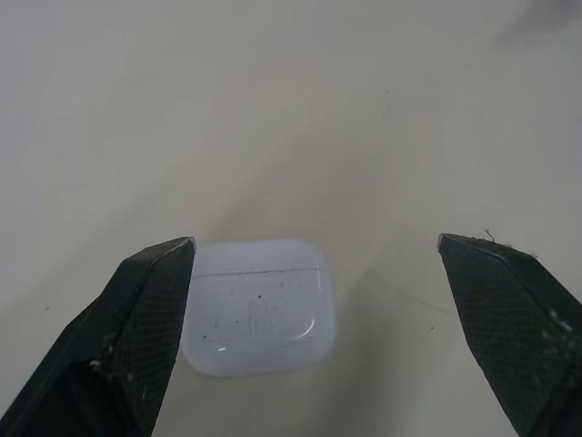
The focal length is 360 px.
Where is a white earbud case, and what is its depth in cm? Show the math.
Location: (259, 305)
Opposite edges: (252, 243), (261, 373)
Span in pixels = sqrt((261 - 252)**2 + (373 - 243)**2) = 130 px
Physical span ~ 4.6 cm
Depth = focal length * physical span / span in pixels = 360 * 4.6 / 130 = 12.7 cm
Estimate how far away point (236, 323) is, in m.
0.116
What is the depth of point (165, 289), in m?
0.077
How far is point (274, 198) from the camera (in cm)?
15.1
